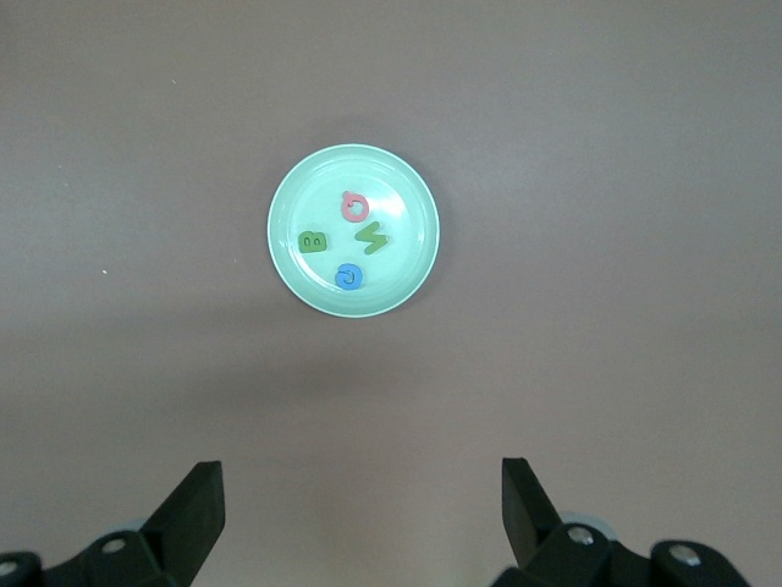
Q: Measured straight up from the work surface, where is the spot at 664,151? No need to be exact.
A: ~0 centimeters
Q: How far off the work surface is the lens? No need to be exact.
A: ~57 centimeters
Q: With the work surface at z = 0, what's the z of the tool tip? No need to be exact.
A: ~42 centimeters
